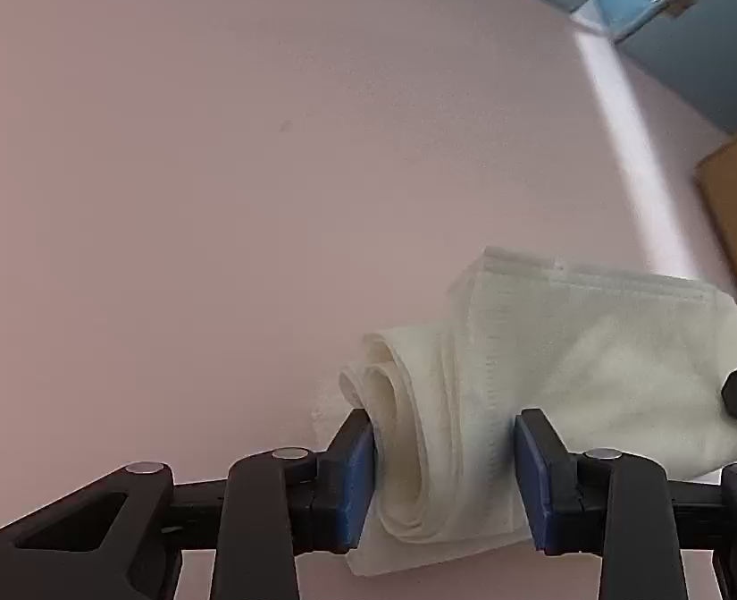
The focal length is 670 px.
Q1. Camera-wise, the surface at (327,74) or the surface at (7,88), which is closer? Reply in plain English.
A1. The surface at (7,88).

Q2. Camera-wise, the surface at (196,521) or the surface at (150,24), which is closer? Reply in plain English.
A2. The surface at (196,521).

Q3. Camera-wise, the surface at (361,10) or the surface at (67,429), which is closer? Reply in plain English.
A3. The surface at (67,429).

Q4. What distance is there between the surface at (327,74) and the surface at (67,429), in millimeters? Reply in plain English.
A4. About 171mm, straight-line.

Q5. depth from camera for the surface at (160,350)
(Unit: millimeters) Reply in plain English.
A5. Estimated at 172mm.

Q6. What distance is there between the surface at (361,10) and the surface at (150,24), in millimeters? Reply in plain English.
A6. Straight line: 112mm.

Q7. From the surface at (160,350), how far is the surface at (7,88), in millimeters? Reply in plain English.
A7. Somewhere around 90mm.

